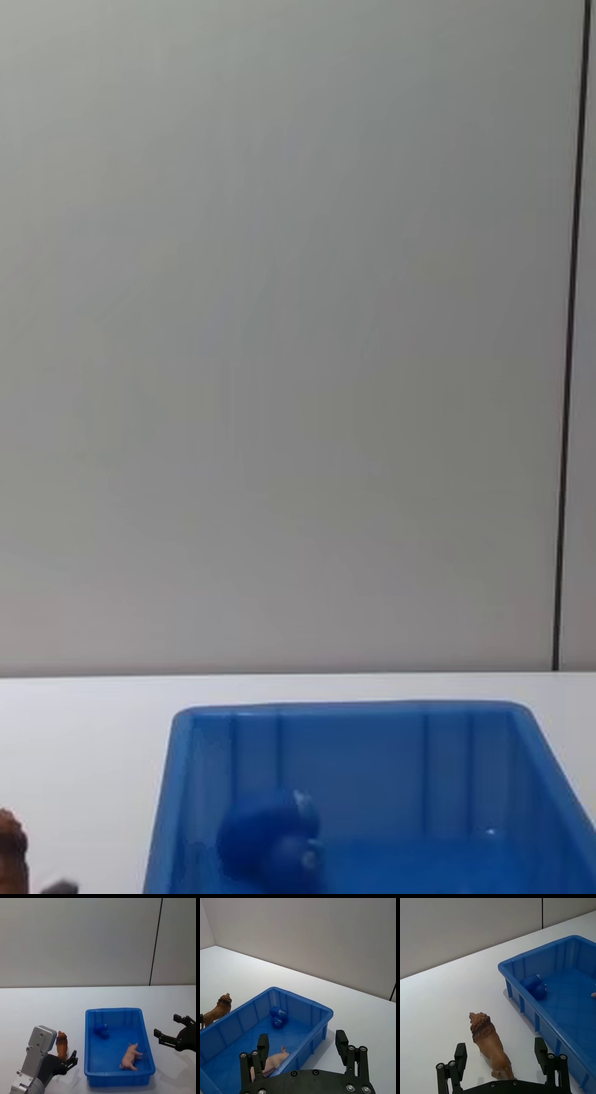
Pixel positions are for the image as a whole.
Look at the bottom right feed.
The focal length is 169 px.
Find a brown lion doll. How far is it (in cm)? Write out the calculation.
Pixel: (489, 1045)
Edge pixels: (480, 1051), (501, 1041)
Size in pixels = sqrt((501 - 480)**2 + (1051 - 1041)**2) = 23 px
True size ~ 2.8 cm
Depth = focal length * true size / size in pixels = 169 * 2.8 / 23 = 20.6 cm
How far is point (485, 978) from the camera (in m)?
0.397
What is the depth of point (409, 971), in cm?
46.7
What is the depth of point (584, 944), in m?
0.314
